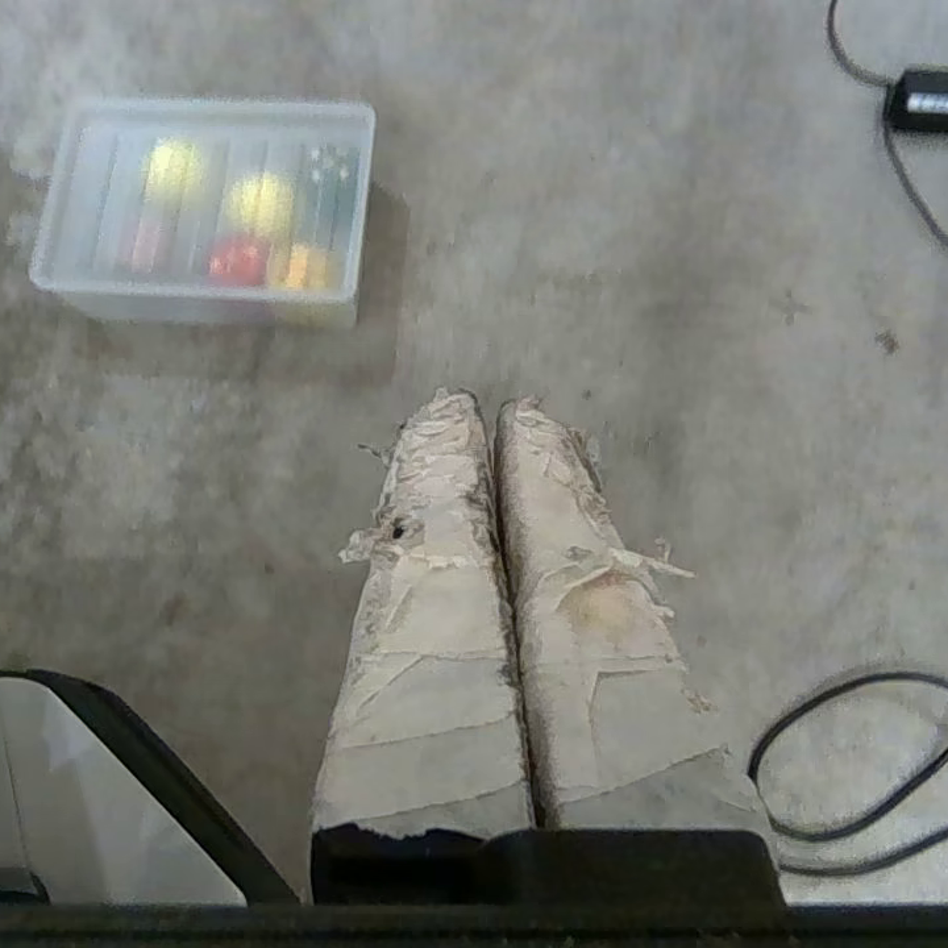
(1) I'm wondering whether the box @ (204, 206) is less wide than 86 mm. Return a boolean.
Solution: false
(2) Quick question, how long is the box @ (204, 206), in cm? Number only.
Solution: 27
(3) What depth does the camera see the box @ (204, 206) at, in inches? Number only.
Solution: 28
